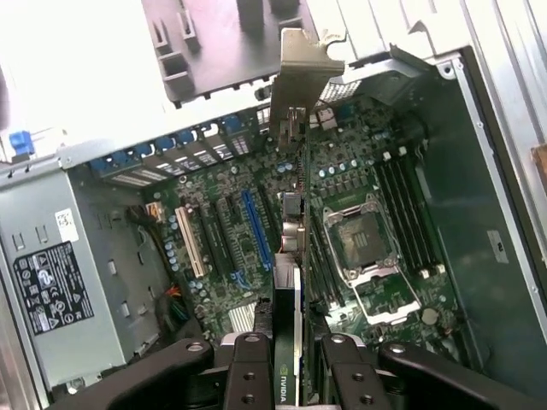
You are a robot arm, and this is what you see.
Say whether the gpu at (294,328) sits closer to the lens than the surface at (362,205) does.
Yes.
is the camera less than 190mm away from the CPU socket at (358,244)
No.
What is the depth value of the surface at (222,218)?
About 415mm from the camera.
